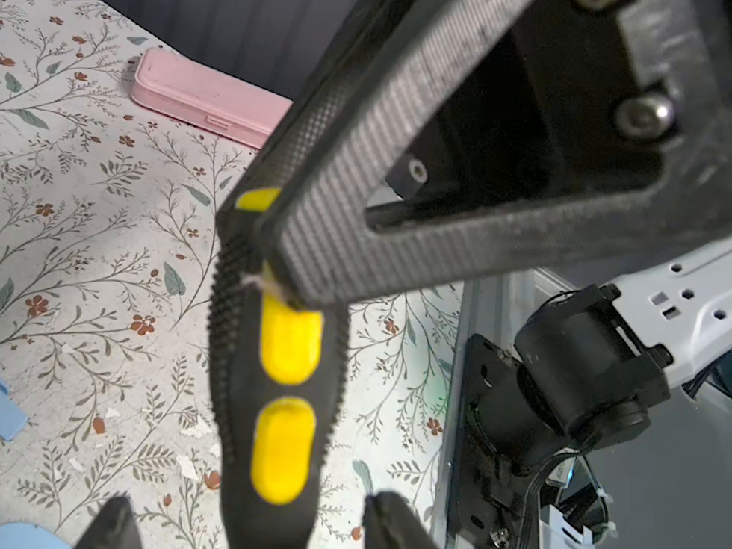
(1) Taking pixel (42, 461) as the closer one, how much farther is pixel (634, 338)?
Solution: 11.0 cm behind.
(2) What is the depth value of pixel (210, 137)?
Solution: It's 52.4 cm away.
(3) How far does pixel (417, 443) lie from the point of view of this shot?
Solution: 42.2 cm or so.
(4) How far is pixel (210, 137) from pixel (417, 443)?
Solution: Best guess: 34.9 cm.
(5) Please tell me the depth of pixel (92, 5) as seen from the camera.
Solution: Maybe 56.6 cm.
